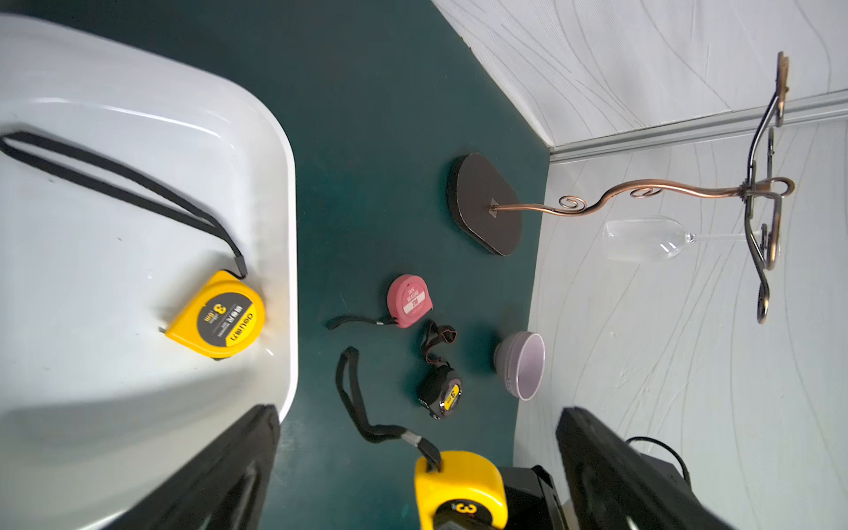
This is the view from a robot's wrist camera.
Question: from the fingertips, is the pink tape measure at <410, 300> under 50cm away
True or false?
Answer: true

